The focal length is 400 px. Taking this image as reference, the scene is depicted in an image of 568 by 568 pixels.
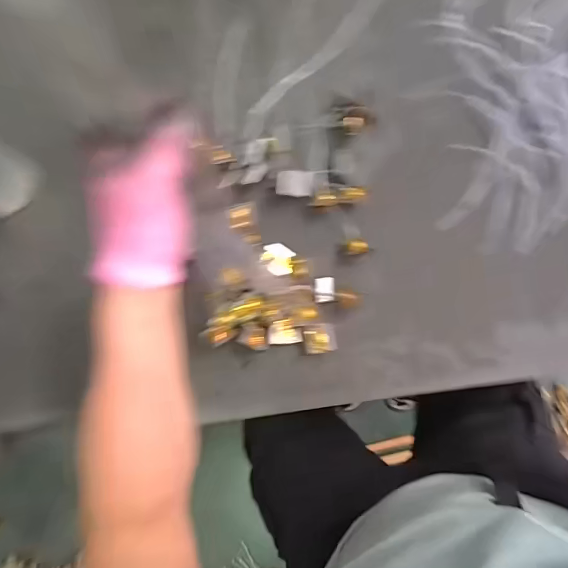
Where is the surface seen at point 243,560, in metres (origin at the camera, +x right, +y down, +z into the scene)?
(-0.125, 0.869, 1.150)

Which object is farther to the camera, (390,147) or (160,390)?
(390,147)

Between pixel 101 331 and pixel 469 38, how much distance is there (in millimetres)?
598

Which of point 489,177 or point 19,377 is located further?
point 19,377

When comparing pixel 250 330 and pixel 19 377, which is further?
pixel 19 377

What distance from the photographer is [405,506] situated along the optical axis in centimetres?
37.2

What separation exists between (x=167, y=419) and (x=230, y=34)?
1.723 feet

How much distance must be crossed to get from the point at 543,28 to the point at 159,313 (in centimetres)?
60.7

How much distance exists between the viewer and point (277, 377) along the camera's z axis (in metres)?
0.522

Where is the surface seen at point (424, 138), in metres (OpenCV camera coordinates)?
(0.190, -0.188, 0.548)

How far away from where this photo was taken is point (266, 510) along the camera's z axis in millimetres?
547

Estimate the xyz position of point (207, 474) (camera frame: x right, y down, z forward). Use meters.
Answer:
(-0.238, 0.610, 1.216)

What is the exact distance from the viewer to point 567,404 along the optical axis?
3.300 ft

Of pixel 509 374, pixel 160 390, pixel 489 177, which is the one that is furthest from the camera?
pixel 489 177

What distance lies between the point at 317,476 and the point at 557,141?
1.734 feet

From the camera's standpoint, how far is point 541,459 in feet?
1.433

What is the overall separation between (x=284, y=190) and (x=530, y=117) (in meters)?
0.331

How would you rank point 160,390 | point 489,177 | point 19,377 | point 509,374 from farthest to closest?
point 19,377, point 489,177, point 509,374, point 160,390

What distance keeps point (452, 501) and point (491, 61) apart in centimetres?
55.2

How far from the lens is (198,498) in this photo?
1180mm

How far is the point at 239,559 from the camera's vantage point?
1152 millimetres

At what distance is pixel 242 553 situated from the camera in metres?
1.160

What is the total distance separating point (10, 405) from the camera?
1.953 feet
